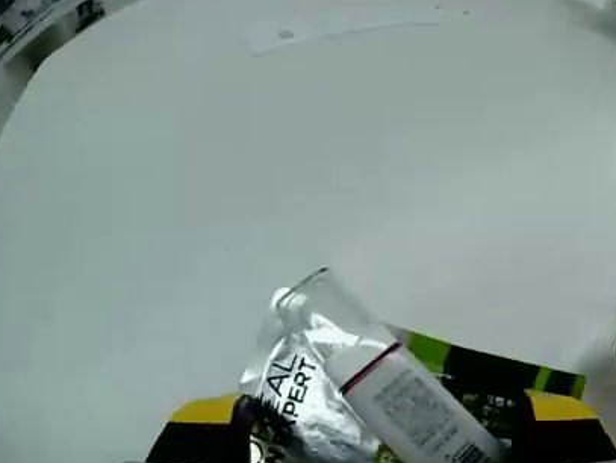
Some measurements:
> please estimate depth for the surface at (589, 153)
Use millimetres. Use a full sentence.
From the viewpoint of this photo, the surface at (589, 153) is 175 mm away.
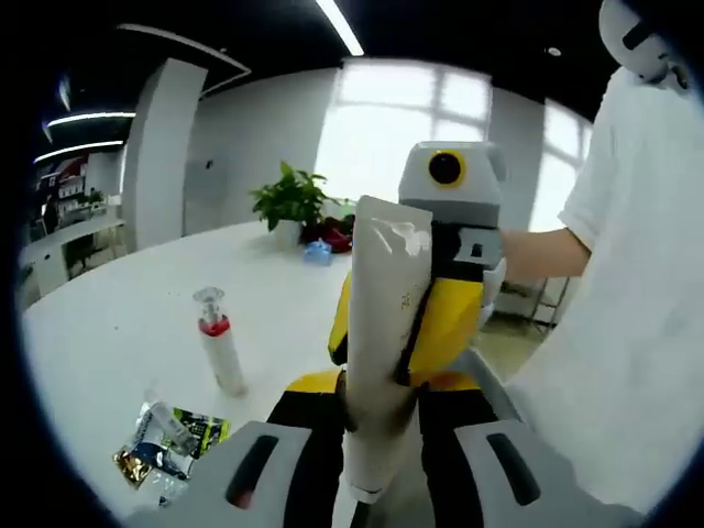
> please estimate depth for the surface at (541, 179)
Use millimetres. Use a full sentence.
From the viewpoint of this photo, the surface at (541, 179) is 1770 mm away.
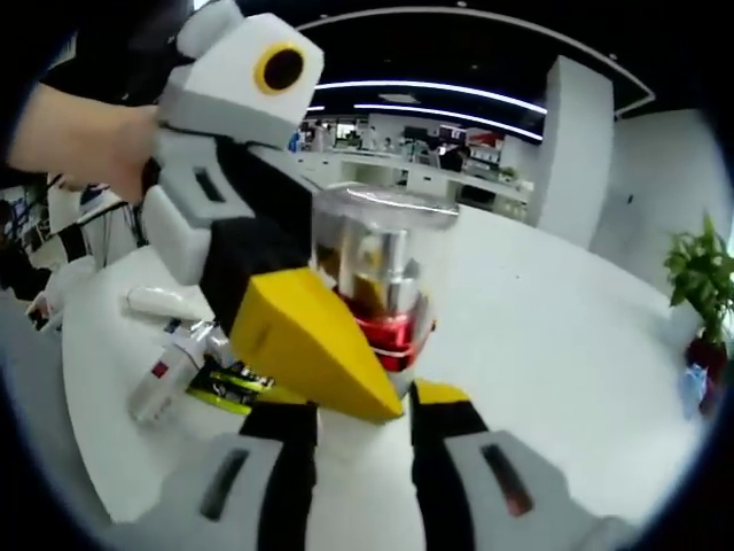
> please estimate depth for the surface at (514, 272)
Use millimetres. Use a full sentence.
From the viewpoint of this photo, the surface at (514, 272) is 410 mm away.
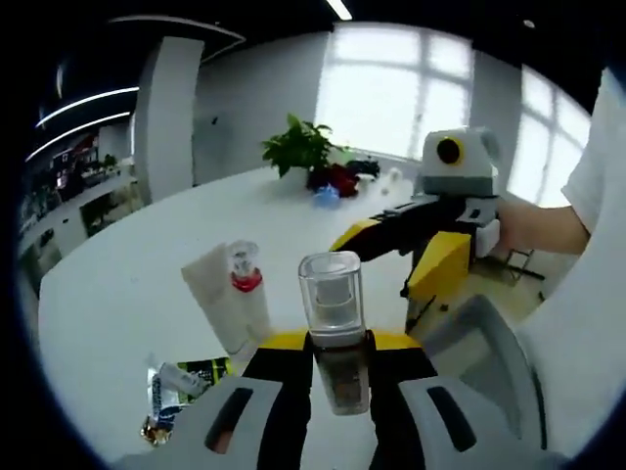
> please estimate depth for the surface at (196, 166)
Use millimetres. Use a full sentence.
From the viewpoint of this photo, the surface at (196, 166) is 2789 mm away.
